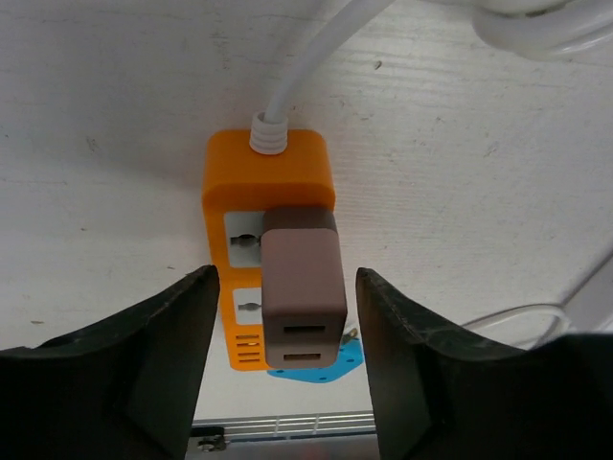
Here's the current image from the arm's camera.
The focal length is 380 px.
Operator: How far does the camera sit from the spot at (519, 275) in meters? Round it. Number only.
Robot: 0.24
Operator: Which sits further from the lens, the spot at (366, 217) or the spot at (127, 415)?
Robot: spot at (366, 217)
Operator: How far back from the lens is the spot at (601, 241) in meters? Round it. Number only.
Robot: 0.22
Operator: Depth to the spot at (217, 223), please. [meters] Round it. Number only.
Robot: 0.14
